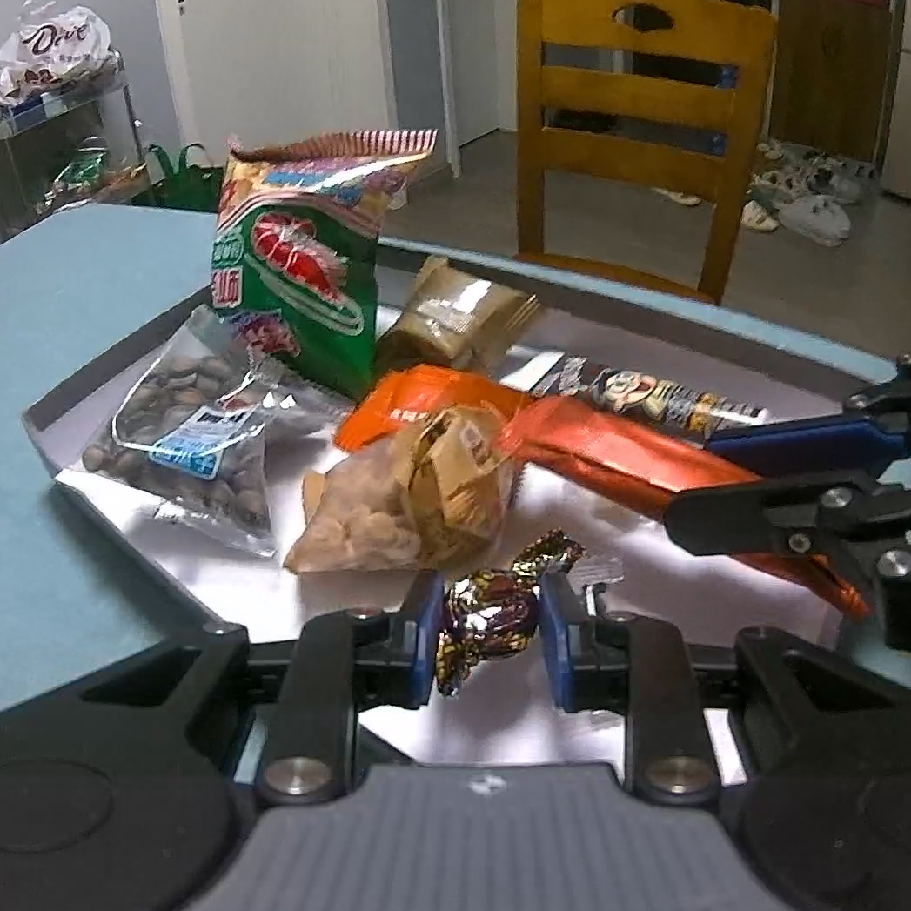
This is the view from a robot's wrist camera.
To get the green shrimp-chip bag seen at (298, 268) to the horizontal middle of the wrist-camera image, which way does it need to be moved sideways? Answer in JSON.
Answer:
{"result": "right"}
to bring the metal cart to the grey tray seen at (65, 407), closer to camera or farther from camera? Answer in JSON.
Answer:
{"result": "closer"}
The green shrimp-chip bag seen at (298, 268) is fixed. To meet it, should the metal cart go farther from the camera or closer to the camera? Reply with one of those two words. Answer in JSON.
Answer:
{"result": "closer"}
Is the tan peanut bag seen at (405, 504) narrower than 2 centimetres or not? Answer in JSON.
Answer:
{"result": false}
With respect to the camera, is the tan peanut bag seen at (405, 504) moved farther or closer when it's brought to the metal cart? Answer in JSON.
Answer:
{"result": "farther"}
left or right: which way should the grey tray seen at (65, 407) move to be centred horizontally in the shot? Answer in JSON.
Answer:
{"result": "right"}
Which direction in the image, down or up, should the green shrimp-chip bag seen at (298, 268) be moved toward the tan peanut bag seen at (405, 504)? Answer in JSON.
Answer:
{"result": "down"}
